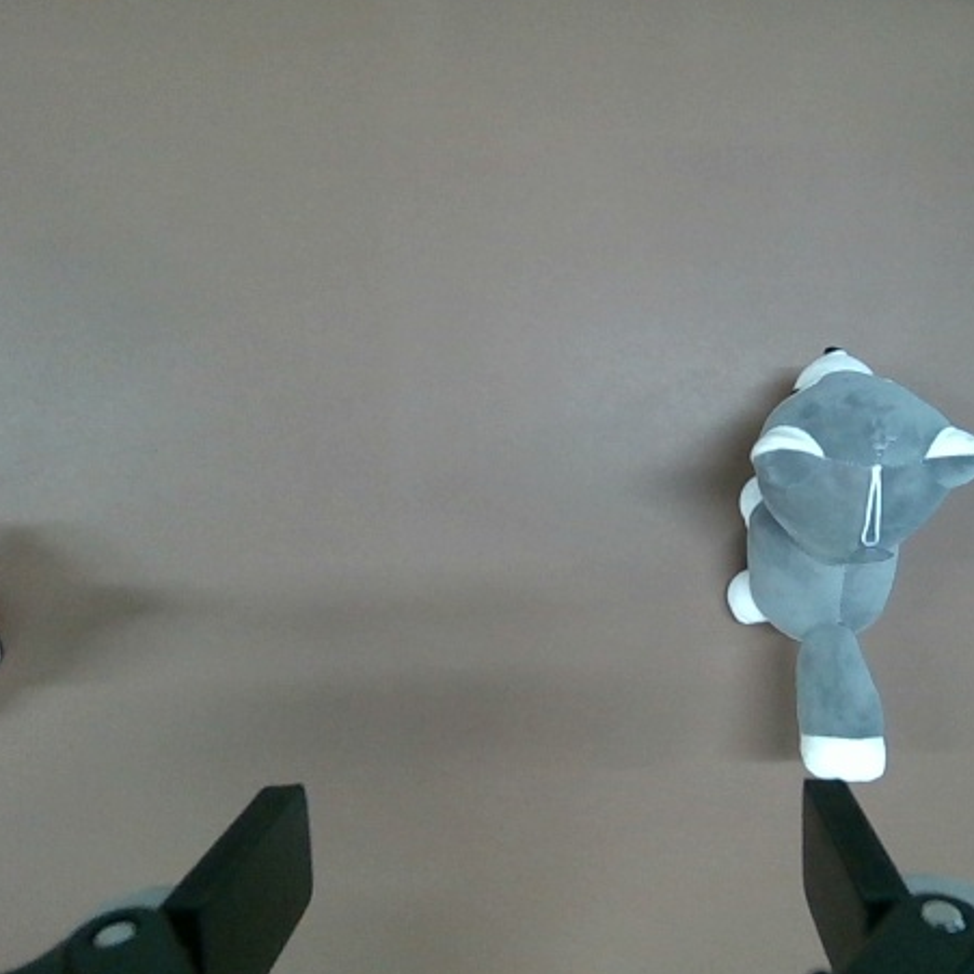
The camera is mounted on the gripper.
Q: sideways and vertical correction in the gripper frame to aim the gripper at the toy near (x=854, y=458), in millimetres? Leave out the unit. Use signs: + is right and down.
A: [151, -41]
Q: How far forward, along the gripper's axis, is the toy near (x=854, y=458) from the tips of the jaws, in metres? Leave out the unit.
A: 0.317
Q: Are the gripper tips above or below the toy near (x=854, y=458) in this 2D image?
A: below
